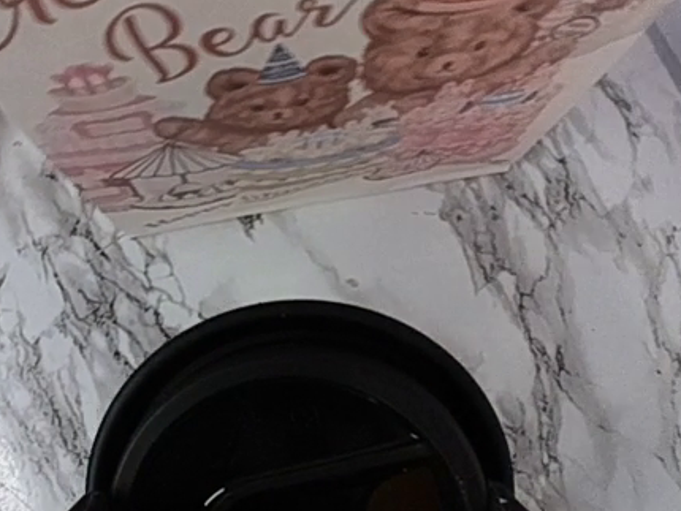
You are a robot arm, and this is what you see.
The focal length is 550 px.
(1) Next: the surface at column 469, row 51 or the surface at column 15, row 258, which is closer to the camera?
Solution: the surface at column 469, row 51
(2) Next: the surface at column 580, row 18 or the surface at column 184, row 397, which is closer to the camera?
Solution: the surface at column 184, row 397
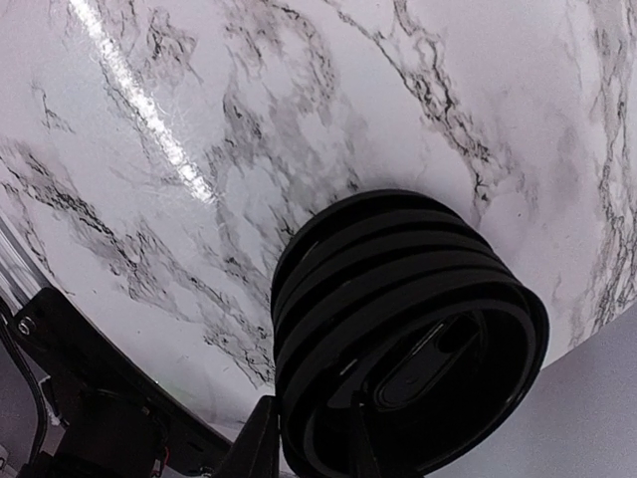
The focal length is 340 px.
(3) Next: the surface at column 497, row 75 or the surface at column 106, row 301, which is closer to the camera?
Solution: the surface at column 497, row 75
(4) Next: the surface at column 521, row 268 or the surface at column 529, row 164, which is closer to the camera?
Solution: the surface at column 529, row 164
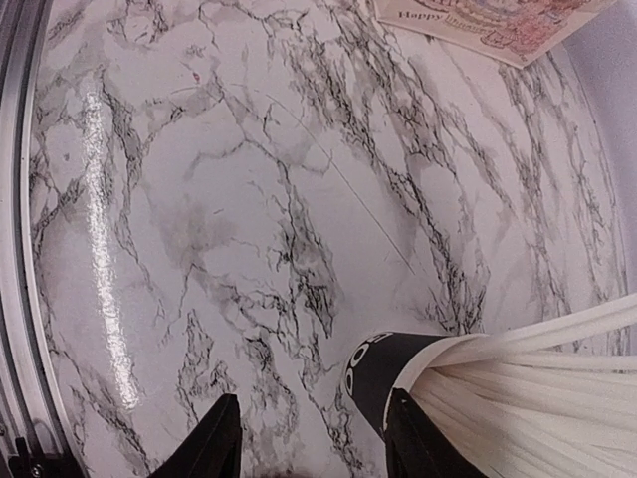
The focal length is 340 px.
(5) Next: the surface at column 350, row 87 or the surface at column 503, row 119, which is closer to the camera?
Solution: the surface at column 350, row 87
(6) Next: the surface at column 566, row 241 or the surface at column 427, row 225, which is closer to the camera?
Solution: the surface at column 427, row 225
